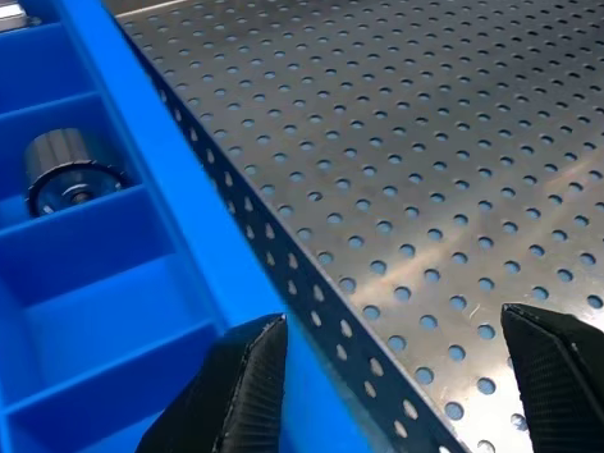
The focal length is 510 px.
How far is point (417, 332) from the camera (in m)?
0.20
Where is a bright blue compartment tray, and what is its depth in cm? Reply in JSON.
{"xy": [100, 301], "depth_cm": 17.1}
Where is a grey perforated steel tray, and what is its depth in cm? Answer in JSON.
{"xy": [458, 132], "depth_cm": 26.8}
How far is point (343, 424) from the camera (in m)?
0.10
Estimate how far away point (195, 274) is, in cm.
12.6
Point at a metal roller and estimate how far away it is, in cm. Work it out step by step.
Position in the image: (72, 169)
Endpoints: (29, 179), (114, 151)
Apparent span = √((114 − 29)² + (179 − 151)²) = 89 px
Physical span ≈ 2.8 cm
Distance = focal length × physical span / apparent span = 510 × 2.8 / 89 = 16.0 cm
